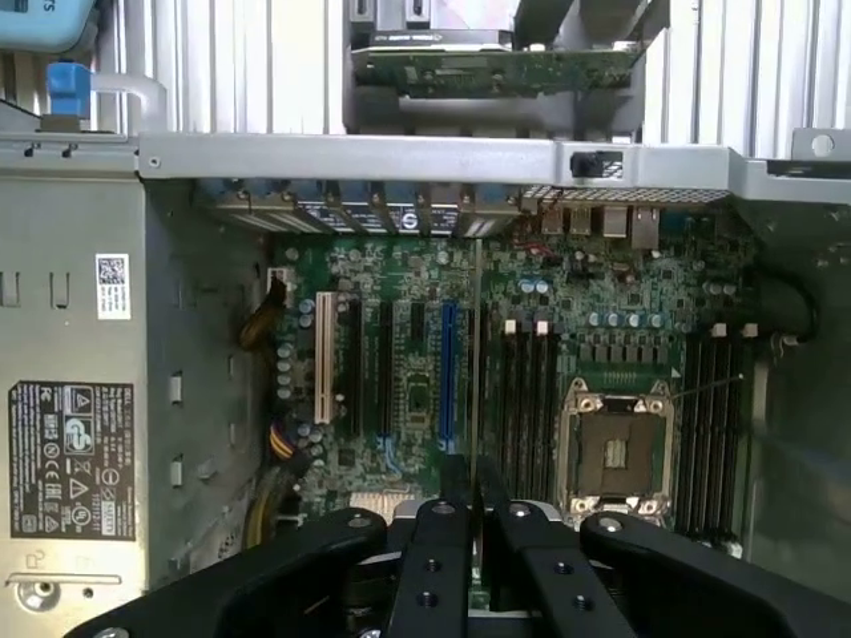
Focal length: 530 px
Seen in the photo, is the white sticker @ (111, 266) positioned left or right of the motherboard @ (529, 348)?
Left
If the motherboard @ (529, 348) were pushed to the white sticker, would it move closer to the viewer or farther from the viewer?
Closer
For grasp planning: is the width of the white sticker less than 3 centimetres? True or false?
True
